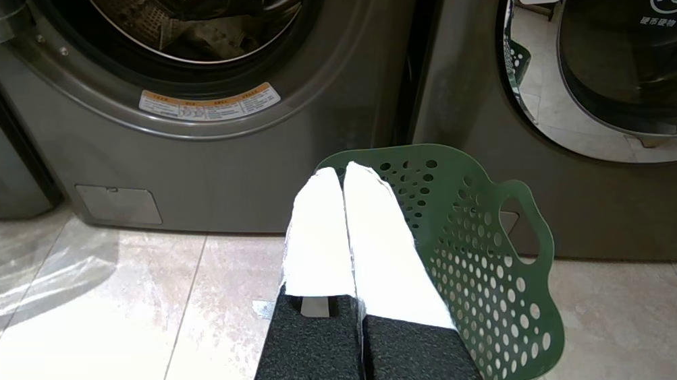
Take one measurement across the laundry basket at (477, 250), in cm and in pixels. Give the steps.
Real span ≈ 38.0 cm
Opposite edges: (401, 146), (557, 360)
Span in pixels = √((557 - 401)² + (360 - 146)²) = 265 px
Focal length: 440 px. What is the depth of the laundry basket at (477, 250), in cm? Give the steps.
Distance from the camera = focal length · real span / span in pixels = 440 · 38.0 / 265 = 63.1 cm
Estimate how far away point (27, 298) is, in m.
0.883
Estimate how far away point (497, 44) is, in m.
0.602
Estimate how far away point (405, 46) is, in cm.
67.4
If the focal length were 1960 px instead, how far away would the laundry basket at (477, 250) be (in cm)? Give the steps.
Distance from the camera = focal length · real span / span in pixels = 1960 · 38.0 / 265 = 281.1 cm
